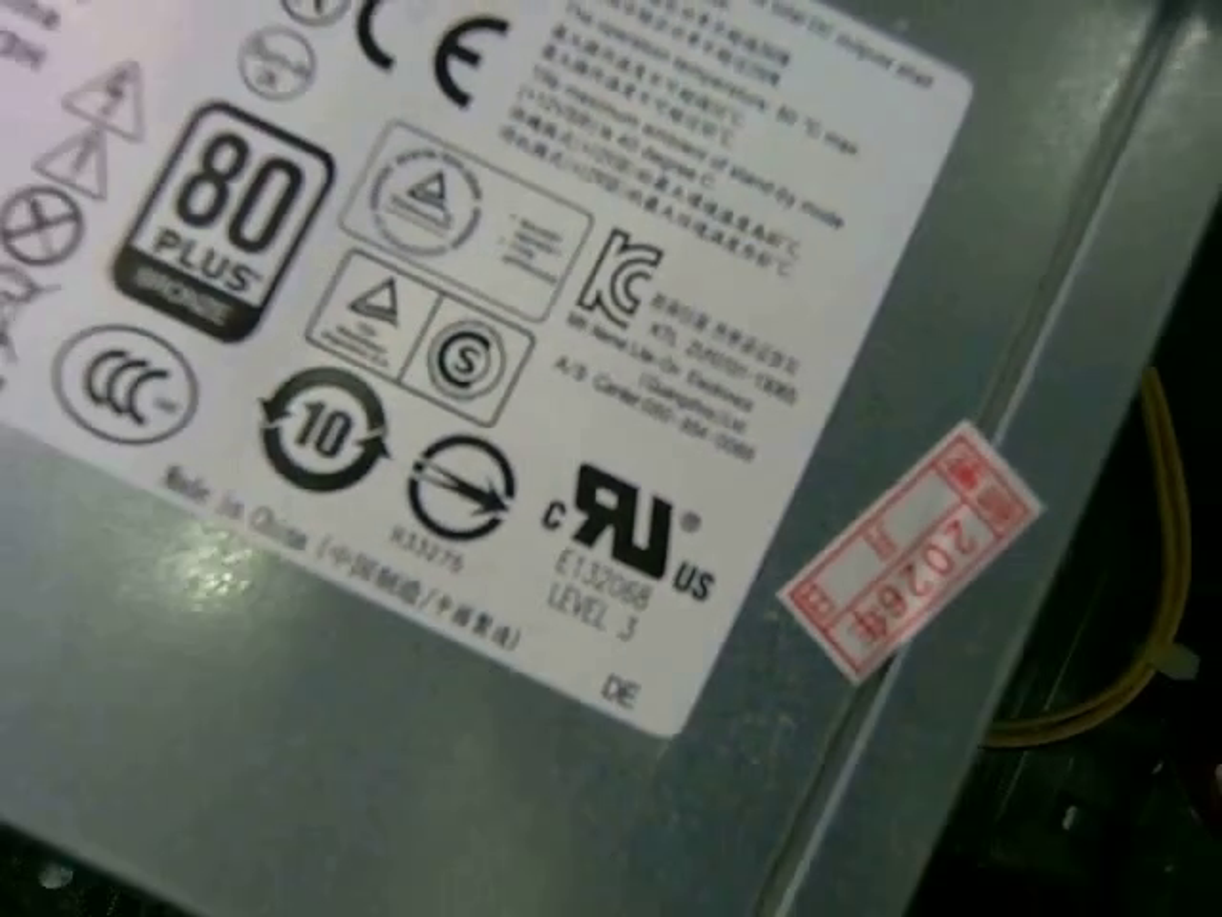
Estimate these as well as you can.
For this image, determine the depth of the label at 961,507. In cm, please. Answer in a sentence. I'd say 4.3 cm.
Could you tell me how long the label at 961,507 is in the real world in cm? Tell me briefly. 1.5 cm, roughly.
